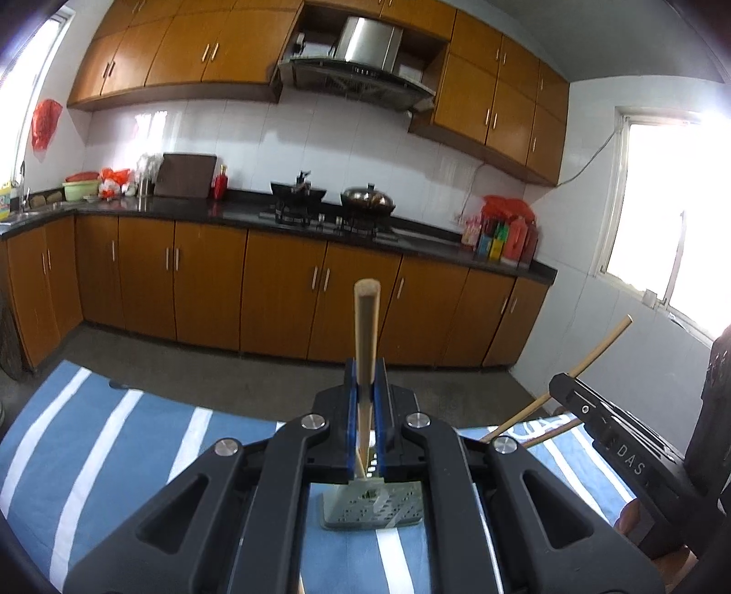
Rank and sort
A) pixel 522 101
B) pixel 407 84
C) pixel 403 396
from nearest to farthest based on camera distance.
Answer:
1. pixel 403 396
2. pixel 407 84
3. pixel 522 101

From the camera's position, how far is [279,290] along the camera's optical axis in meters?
1.32

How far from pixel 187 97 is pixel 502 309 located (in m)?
2.48

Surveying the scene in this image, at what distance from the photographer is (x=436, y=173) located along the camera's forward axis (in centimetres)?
180.1

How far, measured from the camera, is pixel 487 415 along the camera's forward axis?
143.7cm

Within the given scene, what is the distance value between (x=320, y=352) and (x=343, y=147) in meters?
1.27

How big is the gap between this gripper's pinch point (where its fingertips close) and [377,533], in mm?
279

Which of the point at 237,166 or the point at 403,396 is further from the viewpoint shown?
the point at 237,166

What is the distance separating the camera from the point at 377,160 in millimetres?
1693

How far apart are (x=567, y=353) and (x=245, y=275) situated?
196.9cm

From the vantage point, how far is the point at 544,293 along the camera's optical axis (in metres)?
1.69

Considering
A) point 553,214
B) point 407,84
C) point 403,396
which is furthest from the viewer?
point 553,214

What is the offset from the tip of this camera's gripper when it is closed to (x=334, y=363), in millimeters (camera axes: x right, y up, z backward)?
(-177, -351, -1485)

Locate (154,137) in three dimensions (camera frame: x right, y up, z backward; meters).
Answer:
(-1.448, 1.103, -1.278)

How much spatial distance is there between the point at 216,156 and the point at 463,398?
215.6 centimetres

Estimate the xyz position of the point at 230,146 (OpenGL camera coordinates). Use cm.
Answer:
(-86.3, 96.9, -145.9)

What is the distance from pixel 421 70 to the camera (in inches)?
57.77

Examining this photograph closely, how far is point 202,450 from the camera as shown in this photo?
0.965 ft

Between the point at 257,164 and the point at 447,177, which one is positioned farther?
the point at 447,177

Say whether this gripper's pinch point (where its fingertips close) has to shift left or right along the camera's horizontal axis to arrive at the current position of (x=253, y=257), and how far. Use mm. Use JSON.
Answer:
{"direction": "left", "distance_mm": 520}

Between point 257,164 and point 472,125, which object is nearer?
point 472,125

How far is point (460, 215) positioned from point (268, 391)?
174.3 cm

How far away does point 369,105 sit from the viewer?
60.36 inches

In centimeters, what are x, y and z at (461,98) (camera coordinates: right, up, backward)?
(57.2, 117.7, -128.0)

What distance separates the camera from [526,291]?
5.375 ft

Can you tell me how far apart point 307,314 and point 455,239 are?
1250 millimetres

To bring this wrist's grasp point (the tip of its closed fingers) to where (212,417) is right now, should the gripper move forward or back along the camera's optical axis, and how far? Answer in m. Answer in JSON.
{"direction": "forward", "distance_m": 0.221}
